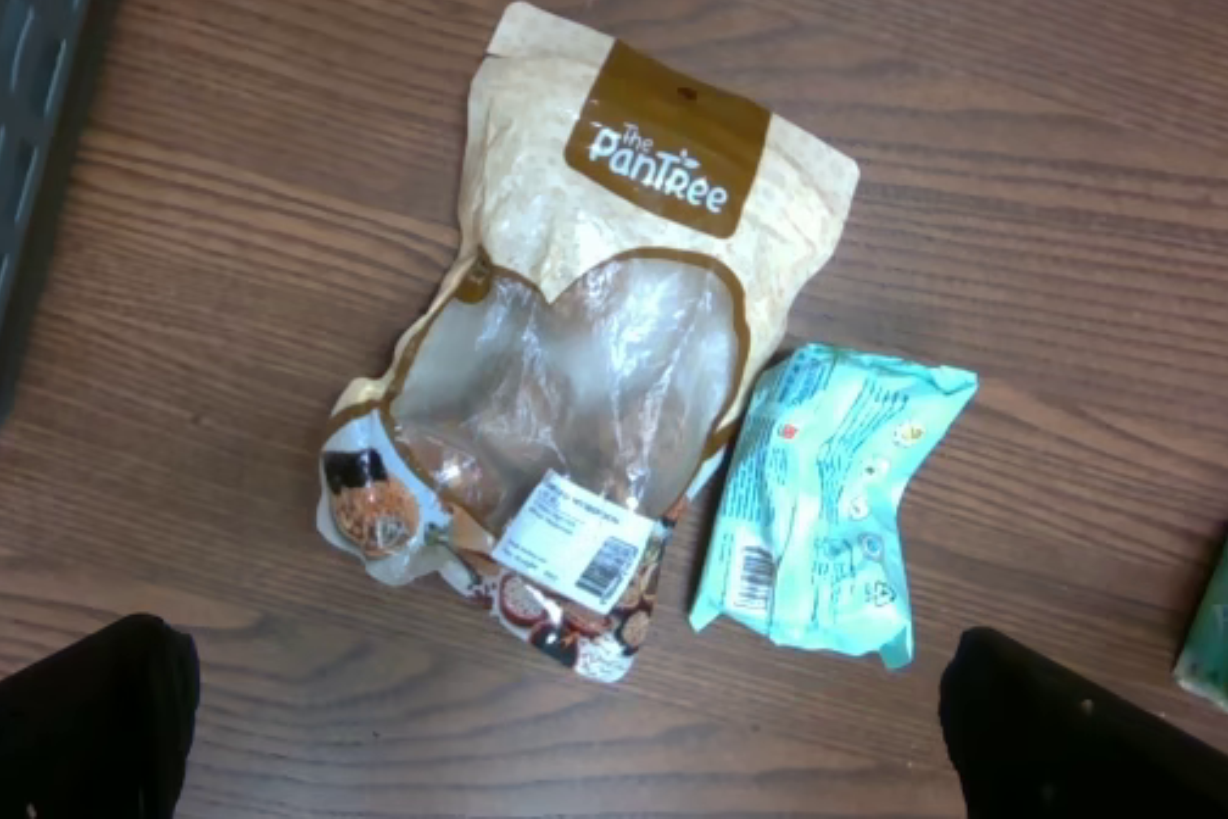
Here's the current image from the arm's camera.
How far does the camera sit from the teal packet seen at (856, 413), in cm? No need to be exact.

Approximately 29 cm

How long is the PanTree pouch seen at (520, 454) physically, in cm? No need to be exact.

Approximately 21 cm

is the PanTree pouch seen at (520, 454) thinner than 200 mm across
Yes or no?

Yes

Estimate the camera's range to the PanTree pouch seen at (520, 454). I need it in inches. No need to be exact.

Approximately 11 in

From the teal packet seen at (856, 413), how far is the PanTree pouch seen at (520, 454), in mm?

Approximately 123 mm

